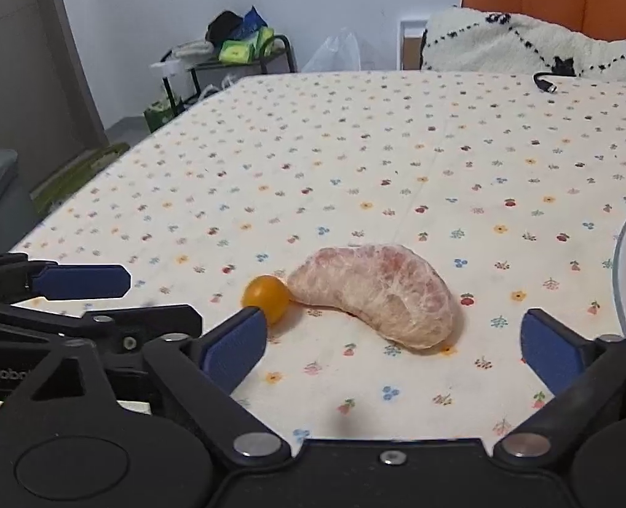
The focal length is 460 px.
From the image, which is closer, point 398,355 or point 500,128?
point 398,355

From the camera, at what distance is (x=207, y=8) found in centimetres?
196.0

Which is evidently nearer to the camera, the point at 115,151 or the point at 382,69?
the point at 382,69

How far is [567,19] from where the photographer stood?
720 millimetres

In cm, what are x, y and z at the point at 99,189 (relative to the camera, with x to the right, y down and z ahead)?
(-21.6, -5.8, 42.1)

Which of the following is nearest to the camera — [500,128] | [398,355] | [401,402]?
[401,402]

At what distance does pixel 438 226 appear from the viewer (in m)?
0.27

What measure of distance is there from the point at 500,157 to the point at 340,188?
4.82 inches

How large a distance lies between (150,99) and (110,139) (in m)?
0.40

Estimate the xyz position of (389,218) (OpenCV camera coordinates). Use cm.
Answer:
(4.8, -2.2, 28.7)

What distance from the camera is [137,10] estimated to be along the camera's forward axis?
214.9 centimetres

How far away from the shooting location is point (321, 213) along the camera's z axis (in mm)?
308

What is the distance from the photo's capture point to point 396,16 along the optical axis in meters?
1.61

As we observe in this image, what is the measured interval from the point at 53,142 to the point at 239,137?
2.58 meters

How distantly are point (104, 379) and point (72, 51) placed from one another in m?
2.87

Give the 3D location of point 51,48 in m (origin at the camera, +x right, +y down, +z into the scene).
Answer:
(-1.635, -1.143, 2.234)

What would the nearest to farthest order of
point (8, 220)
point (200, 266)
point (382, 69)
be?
point (200, 266), point (8, 220), point (382, 69)

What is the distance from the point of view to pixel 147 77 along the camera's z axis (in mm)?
2434

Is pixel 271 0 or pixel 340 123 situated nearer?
pixel 340 123

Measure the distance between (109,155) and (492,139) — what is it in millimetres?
2618

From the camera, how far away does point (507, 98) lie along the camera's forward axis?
1.295ft

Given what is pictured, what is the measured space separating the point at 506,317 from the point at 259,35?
188.1cm

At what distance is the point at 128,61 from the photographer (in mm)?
2422
